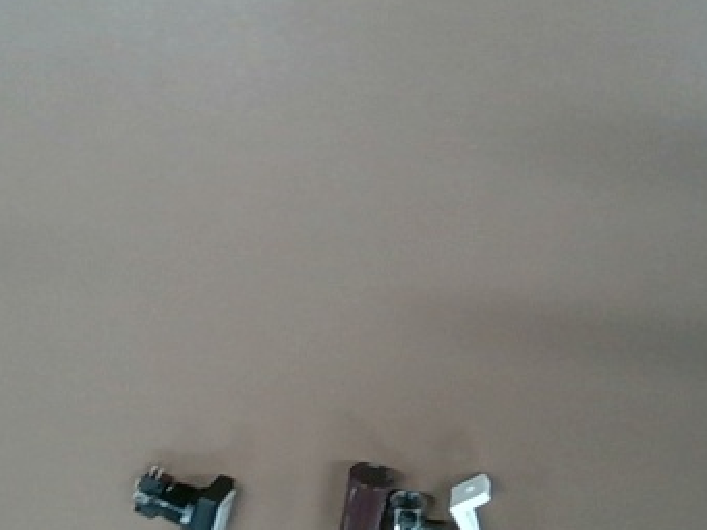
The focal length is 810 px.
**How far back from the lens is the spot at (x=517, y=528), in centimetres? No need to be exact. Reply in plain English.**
The spot at (x=517, y=528) is at a depth of 52 centimetres.

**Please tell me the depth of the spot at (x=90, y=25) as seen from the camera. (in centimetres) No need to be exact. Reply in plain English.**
In this image, the depth of the spot at (x=90, y=25) is roughly 46 centimetres.

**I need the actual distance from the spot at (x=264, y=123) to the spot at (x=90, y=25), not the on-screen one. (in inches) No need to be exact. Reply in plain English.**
The distance of the spot at (x=264, y=123) from the spot at (x=90, y=25) is about 4 inches.

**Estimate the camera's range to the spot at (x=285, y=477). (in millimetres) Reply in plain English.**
From the lens, the spot at (x=285, y=477) is about 527 millimetres away.

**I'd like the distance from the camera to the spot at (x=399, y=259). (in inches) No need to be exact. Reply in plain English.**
The estimated depth of the spot at (x=399, y=259) from the camera is 19 inches.

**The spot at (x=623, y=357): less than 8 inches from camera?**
No.

